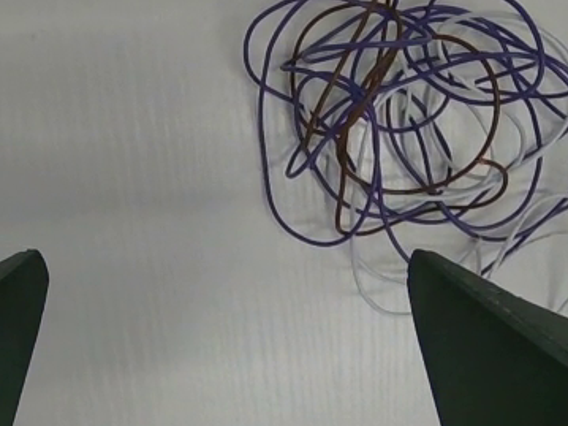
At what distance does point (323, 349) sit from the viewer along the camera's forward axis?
0.264m

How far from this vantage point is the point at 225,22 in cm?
23.9

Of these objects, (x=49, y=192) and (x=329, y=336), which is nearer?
(x=49, y=192)

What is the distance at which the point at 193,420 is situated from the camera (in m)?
0.260

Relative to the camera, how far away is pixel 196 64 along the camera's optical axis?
24.0cm

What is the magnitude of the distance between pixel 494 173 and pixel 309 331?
10.1 centimetres

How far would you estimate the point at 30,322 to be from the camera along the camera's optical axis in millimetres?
136

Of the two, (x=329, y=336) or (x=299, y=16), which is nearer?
(x=299, y=16)

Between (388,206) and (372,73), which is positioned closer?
(372,73)

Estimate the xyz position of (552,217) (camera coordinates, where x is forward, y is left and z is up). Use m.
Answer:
(0.270, -0.113, -0.002)

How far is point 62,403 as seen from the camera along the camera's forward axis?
0.823 feet

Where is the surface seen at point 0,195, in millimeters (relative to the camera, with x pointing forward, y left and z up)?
(236, 112, 7)

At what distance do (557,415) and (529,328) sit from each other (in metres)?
0.016

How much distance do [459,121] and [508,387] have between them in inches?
6.84

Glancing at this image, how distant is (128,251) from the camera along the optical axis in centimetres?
24.6

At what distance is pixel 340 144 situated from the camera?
9.76 inches

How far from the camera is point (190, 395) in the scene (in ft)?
0.848

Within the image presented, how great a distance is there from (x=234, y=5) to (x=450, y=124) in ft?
0.325

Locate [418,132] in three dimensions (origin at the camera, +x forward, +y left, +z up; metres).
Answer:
(0.256, -0.054, 0.033)

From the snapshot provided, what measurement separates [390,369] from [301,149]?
10.1 centimetres

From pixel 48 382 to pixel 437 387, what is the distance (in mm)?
174
